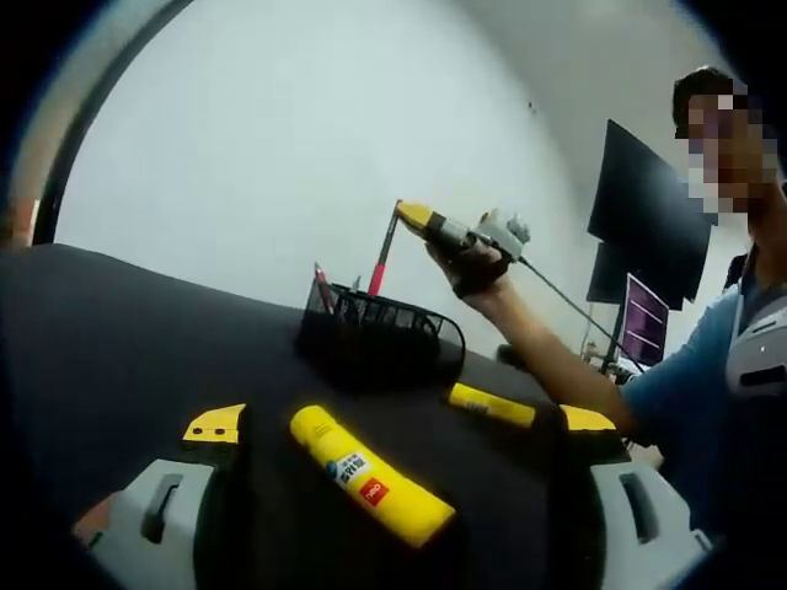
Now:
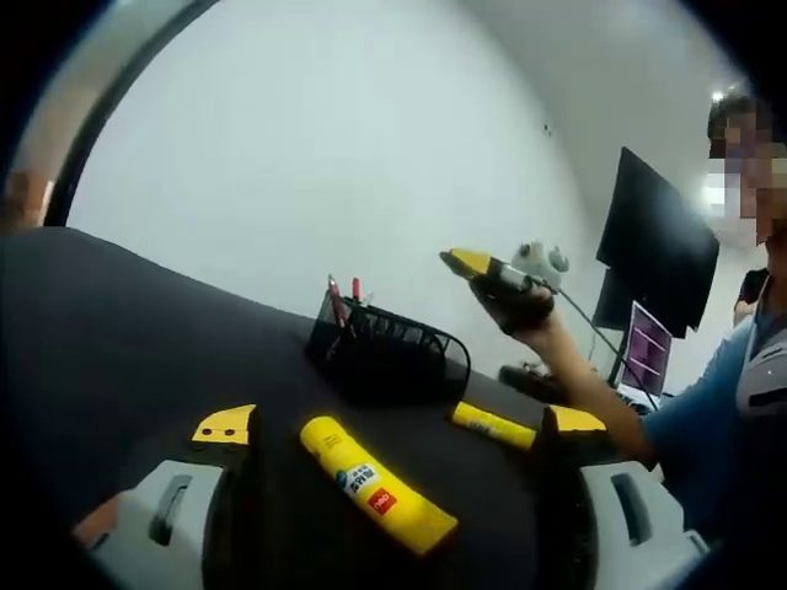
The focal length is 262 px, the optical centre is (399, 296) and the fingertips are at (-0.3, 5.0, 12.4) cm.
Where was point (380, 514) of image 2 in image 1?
[372, 504]
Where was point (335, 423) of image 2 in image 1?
[323, 412]
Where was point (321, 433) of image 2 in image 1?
[310, 423]
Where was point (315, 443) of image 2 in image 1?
[304, 433]
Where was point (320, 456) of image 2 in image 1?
[310, 447]
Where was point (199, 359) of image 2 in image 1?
[192, 358]
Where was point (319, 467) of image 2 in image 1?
[309, 458]
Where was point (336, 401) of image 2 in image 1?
[328, 390]
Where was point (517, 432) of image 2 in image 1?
[515, 409]
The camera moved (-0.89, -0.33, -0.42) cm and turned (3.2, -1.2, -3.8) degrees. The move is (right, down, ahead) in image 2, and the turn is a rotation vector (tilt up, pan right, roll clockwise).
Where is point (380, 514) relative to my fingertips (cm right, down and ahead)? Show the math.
Match in image 1: (372, 504)
Lens distortion: too large to triangulate
Depth ≈ 9.6 cm
Right of the camera ≈ -0.9 cm
Down from the camera ≈ 10.9 cm
From the fingertips = (right, down, depth) - fingertips = (-0.9, 10.9, 9.6) - (-0.3, 5.0, 12.4) = (-0.6, 5.9, -2.8) cm
Between the fingers? no
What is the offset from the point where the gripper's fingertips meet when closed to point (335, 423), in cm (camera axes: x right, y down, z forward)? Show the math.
Match in image 1: (323, 412)
Lens distortion: too large to triangulate
Depth ≈ 15.7 cm
Right of the camera ≈ -4.3 cm
Down from the camera ≈ 8.5 cm
From the fingertips = (right, down, depth) - fingertips = (-4.3, 8.5, 15.7) - (-0.3, 5.0, 12.4) = (-4.0, 3.5, 3.3) cm
Between the fingers? no
